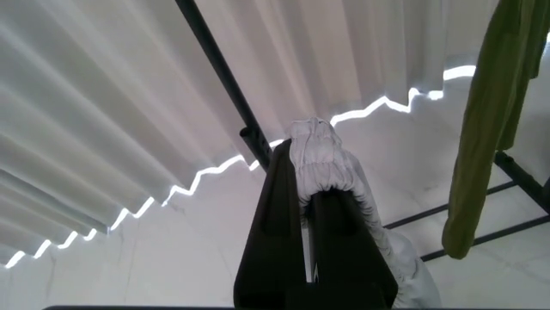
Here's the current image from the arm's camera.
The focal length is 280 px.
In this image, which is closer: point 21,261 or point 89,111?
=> point 89,111
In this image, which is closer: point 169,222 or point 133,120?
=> point 133,120
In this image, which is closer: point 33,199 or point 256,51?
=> point 256,51
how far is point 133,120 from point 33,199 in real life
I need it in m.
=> 0.63 m
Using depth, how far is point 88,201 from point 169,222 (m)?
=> 0.43 m
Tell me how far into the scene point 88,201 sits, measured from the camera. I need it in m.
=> 1.41 m
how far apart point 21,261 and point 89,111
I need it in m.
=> 1.21 m
